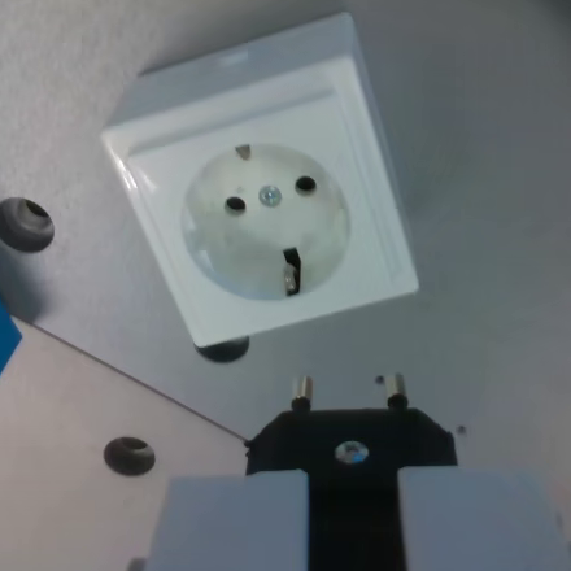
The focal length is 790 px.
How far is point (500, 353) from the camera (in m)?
0.259
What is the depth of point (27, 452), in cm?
27.7
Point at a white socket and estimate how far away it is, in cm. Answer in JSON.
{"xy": [248, 153], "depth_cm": 17.9}
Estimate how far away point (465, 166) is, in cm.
22.9
